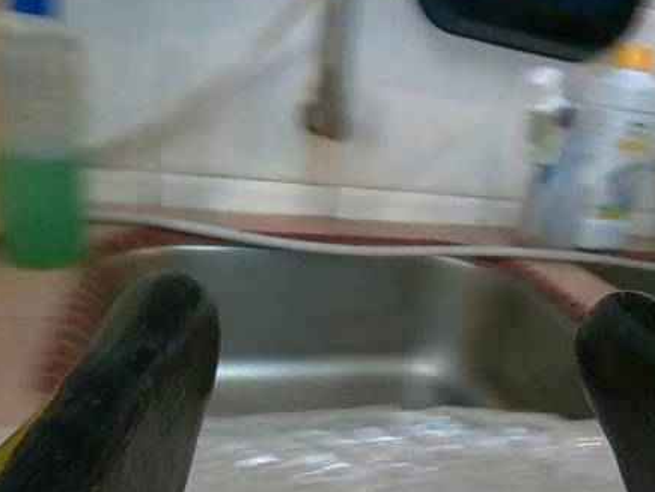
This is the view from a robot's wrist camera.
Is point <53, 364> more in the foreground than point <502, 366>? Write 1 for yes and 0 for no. 1
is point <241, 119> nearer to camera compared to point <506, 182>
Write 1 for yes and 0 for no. 1
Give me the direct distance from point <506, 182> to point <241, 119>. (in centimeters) 32.1 cm.
